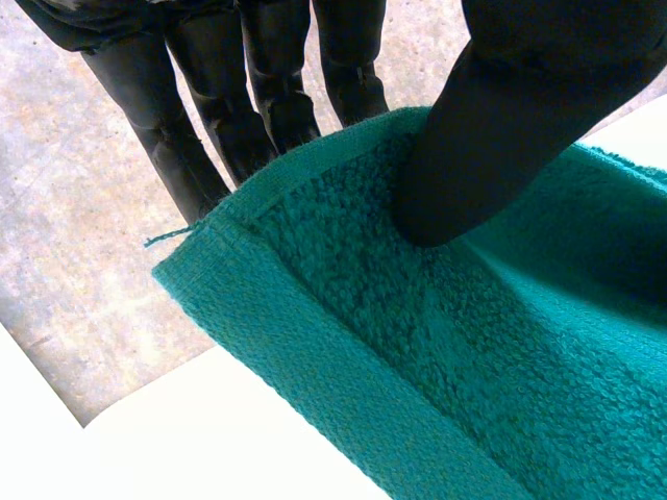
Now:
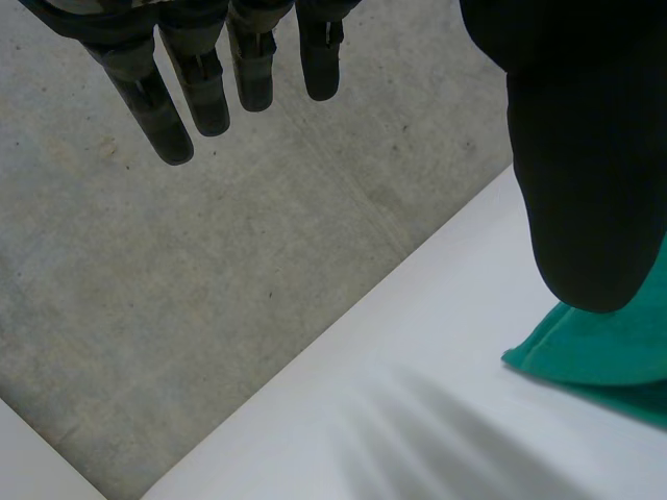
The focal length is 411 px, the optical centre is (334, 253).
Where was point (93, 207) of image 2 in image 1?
[102, 128]
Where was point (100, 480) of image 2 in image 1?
[64, 390]
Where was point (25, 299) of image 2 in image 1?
[18, 204]
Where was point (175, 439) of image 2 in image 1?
[142, 366]
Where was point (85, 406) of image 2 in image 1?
[61, 319]
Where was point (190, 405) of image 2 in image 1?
[162, 339]
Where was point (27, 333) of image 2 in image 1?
[15, 238]
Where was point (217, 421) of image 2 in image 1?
[185, 358]
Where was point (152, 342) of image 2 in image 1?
[137, 272]
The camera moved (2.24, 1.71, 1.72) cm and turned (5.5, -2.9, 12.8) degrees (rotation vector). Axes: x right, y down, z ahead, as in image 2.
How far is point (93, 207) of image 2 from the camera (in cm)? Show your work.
Match in image 1: (102, 128)
Lens distortion: small
With the camera's turn undone = (102, 128) rotated by (-5.5, 2.9, -12.8) degrees = (116, 222)
Shift in x = 116 − 93 = 23 px
Pixels from centre = 116 − 334 = -218 px
Depth = (focal length × move right − pixels from centre × move ahead) / shift = (411 × 2.24 − (-218) × 1.72) / 23 = (920.64 − (-374.96)) / 23 = 1295.6 / 23 = 56.3 cm
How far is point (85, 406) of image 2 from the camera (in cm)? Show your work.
Match in image 1: (61, 319)
Lens distortion: small
With the camera's turn undone = (61, 319) rotated by (-5.5, 2.9, -12.8) degrees = (108, 414)
Shift in x = 108 − 85 = 23 px
Pixels from centre = 108 − 334 = -226 px
Depth = (focal length × move right − pixels from centre × move ahead) / shift = (411 × 2.24 − (-226) × 1.72) / 23 = (920.64 − (-388.72)) / 23 = 1309.36 / 23 = 56.9 cm
